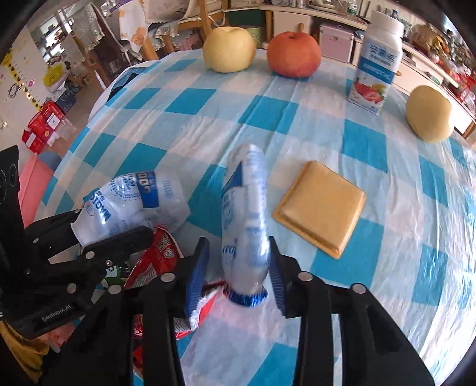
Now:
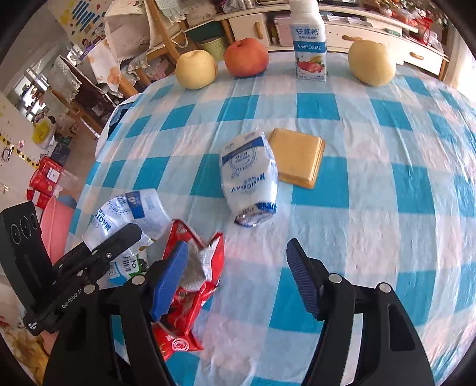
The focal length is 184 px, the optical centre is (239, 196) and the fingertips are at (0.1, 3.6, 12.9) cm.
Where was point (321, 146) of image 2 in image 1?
[362, 203]
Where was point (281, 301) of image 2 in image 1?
[262, 374]
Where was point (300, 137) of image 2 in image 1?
[342, 185]
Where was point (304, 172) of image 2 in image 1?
[337, 236]
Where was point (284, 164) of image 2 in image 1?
[316, 218]
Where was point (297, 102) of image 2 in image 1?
[345, 132]
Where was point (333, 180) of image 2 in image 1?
[364, 252]
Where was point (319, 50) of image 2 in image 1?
[386, 79]
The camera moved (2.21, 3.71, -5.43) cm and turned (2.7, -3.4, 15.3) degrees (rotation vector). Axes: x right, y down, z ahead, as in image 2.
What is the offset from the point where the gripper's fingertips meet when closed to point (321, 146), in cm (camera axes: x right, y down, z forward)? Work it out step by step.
Match in image 1: (362, 203)
Lens distortion: too large to triangulate
Depth by eye ≈ 17.1 cm
Right of the camera ≈ 8.4 cm
Down from the camera ≈ -5.2 cm
Offset = (right, down, depth) - fingertips = (8.4, -5.2, 17.1) - (0.1, 3.6, 12.9) = (8.3, -8.8, 4.2) cm
Would the fingertips close on that exact spot? no
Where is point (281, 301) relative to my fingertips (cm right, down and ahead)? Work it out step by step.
Match in image 1: (262, 374)
Lens distortion: too large to triangulate
Depth by eye ≈ 13.3 cm
Right of the camera ≈ 3.5 cm
Down from the camera ≈ 8.9 cm
Offset = (right, down, depth) - fingertips = (3.5, 8.9, 13.3) - (0.1, 3.6, 12.9) = (3.4, 5.3, 0.4) cm
Would the fingertips close on that exact spot? no
